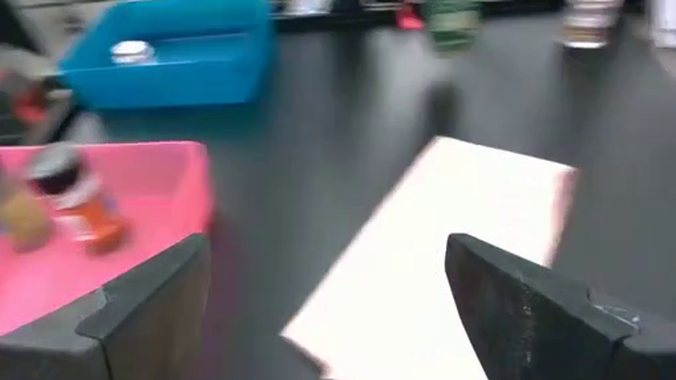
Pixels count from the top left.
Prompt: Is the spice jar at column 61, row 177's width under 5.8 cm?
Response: Yes.

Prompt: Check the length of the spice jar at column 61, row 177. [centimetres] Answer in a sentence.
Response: A ruler laid along the spice jar at column 61, row 177 would read about 10.7 cm.

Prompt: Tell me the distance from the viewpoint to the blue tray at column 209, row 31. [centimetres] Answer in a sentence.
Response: The distance between the lens and the blue tray at column 209, row 31 is 64.6 cm.

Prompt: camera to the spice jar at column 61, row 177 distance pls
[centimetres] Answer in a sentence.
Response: The camera sees the spice jar at column 61, row 177 at a depth of 33.7 cm.

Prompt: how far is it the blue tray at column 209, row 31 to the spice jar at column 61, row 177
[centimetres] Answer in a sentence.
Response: The straight-line distance between the blue tray at column 209, row 31 and the spice jar at column 61, row 177 is 38.3 cm.

